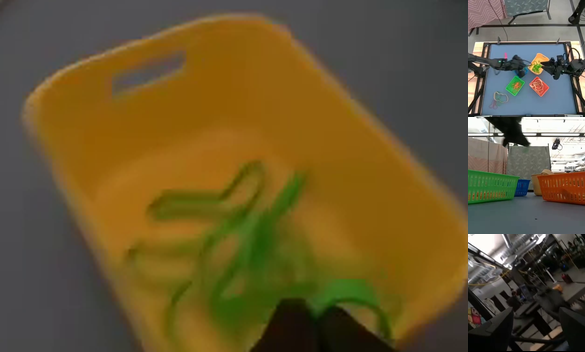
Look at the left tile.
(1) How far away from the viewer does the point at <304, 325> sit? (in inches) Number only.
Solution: 3.7
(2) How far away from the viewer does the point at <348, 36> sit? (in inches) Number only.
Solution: 18.5
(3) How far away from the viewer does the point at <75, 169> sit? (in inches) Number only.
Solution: 13.5
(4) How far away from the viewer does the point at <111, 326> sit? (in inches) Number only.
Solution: 12.6
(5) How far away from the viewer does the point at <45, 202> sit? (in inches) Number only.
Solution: 14.8
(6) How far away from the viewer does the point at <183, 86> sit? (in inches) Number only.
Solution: 14.5
